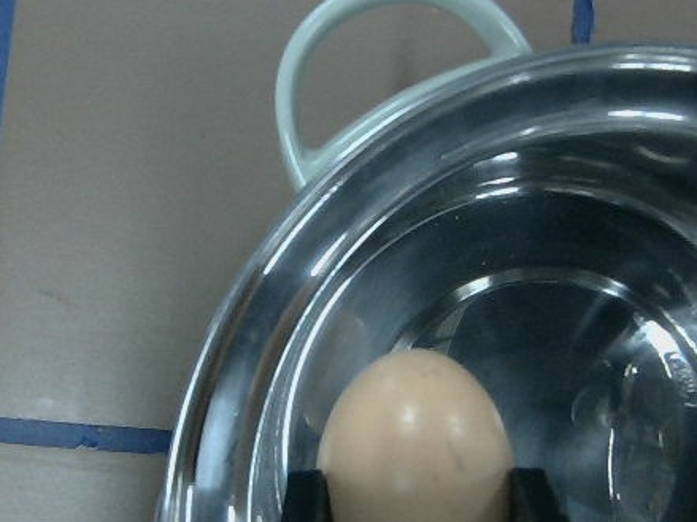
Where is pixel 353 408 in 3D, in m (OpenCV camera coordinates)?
(0.001, 0.031, 0.155)

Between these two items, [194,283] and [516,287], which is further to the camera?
[194,283]

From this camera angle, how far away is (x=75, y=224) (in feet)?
0.93

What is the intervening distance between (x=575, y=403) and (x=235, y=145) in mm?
158

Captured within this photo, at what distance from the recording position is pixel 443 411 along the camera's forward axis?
150 mm

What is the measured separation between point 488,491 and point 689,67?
4.26 inches

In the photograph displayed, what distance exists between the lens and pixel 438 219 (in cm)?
22.4

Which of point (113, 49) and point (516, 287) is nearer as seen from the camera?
point (516, 287)

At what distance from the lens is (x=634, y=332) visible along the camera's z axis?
10.10 inches

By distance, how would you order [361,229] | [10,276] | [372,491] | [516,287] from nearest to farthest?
[372,491] < [361,229] < [516,287] < [10,276]

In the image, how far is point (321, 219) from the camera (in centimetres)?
15.8

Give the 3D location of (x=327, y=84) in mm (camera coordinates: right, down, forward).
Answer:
(-8, -69, 286)

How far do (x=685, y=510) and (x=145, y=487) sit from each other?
198 mm

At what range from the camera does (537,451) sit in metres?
0.26

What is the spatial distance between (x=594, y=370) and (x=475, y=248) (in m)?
0.07

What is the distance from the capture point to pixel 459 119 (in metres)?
0.17

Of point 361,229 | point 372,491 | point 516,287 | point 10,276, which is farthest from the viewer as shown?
point 10,276

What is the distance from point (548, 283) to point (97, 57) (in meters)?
0.19

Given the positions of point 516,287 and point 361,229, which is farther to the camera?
point 516,287

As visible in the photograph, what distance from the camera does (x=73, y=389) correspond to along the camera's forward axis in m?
0.28

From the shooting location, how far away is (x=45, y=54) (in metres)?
0.28

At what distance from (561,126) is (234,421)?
105 millimetres

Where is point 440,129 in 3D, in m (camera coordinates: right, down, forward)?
(0.021, -0.030, 0.164)
